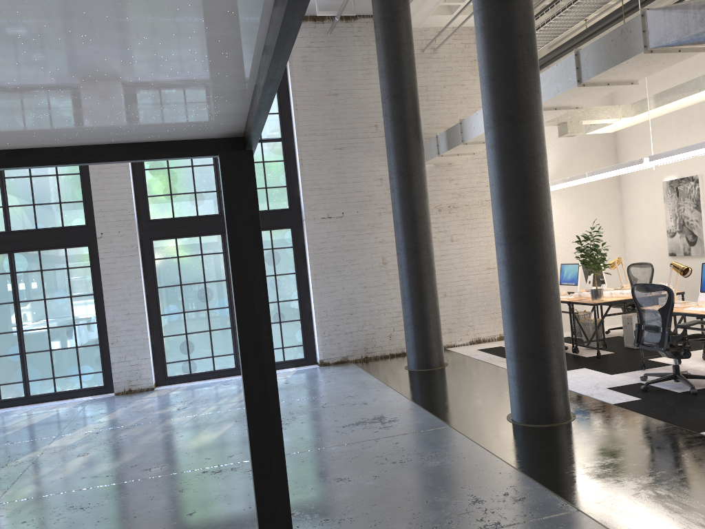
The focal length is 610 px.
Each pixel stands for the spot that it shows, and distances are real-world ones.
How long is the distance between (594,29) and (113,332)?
8.04m

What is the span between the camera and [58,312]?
29.3 ft

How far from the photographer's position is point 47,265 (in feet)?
29.2

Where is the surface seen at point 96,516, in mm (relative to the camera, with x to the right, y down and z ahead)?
(-1823, 1722, 4340)

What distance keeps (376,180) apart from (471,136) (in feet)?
7.09

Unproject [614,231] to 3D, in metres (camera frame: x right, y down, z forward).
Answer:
(4.58, -0.74, 10.66)

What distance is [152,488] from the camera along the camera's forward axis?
15.8 ft

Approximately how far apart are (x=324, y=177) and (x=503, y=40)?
4.57 metres

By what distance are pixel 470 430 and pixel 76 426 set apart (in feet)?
15.2

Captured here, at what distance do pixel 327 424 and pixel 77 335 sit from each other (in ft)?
15.8

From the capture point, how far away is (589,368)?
24.4 feet

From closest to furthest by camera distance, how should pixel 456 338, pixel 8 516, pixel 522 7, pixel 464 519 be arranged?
pixel 464 519 → pixel 8 516 → pixel 522 7 → pixel 456 338

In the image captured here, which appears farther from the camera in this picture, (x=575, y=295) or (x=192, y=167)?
(x=192, y=167)

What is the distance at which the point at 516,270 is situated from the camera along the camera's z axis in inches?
213

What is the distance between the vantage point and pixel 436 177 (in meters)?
9.92

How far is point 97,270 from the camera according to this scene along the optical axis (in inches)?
354

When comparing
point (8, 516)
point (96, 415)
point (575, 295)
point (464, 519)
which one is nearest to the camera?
point (464, 519)

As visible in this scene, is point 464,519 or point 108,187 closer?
point 464,519

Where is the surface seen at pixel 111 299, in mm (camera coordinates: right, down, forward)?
(-3472, 376, 8810)

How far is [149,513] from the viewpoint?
4.29 m

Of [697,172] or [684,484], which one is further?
[697,172]

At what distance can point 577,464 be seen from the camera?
4.39 metres

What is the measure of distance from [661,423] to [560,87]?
10.5 ft
